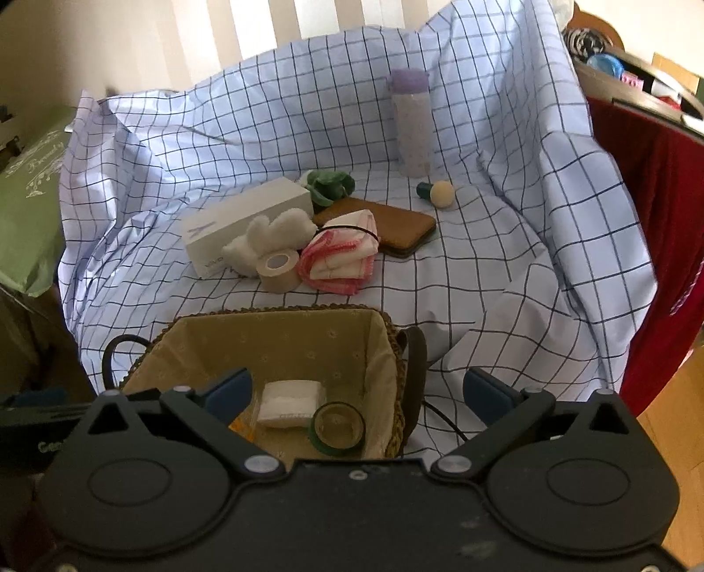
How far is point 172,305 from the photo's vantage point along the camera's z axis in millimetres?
356

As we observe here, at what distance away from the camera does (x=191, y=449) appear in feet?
0.180

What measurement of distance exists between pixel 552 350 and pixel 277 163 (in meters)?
0.557

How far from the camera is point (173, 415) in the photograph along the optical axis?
0.230 ft

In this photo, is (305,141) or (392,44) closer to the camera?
(392,44)

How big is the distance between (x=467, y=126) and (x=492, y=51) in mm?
162

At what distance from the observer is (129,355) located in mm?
325

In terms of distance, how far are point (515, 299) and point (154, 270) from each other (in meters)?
0.484

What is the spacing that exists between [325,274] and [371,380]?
112 millimetres

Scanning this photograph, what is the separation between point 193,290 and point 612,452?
0.420 meters

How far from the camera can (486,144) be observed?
50.0cm

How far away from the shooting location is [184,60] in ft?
1.634

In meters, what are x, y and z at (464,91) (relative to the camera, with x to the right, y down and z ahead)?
(0.183, -0.350, 0.483)

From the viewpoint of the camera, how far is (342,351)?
1.031ft

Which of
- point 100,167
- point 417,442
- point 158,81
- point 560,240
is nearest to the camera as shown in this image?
point 417,442

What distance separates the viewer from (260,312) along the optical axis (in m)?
0.317

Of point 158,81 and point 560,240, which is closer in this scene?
point 560,240

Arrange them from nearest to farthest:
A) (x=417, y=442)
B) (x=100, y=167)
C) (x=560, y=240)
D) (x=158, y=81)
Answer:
1. (x=417, y=442)
2. (x=560, y=240)
3. (x=100, y=167)
4. (x=158, y=81)

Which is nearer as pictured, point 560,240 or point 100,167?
point 560,240

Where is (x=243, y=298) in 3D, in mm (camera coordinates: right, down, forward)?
(-127, 10, 340)

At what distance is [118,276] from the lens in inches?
16.84

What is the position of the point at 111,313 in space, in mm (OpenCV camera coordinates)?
(-362, 34, 375)

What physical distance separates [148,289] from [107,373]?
214 millimetres
